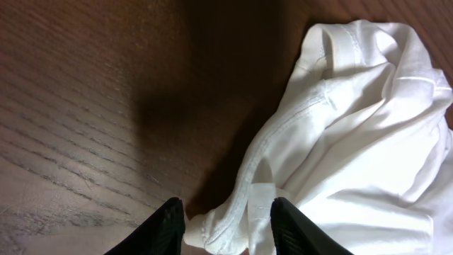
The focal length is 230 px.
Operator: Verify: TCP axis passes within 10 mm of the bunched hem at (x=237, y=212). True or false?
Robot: false
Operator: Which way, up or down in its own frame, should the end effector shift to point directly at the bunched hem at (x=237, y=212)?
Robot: down
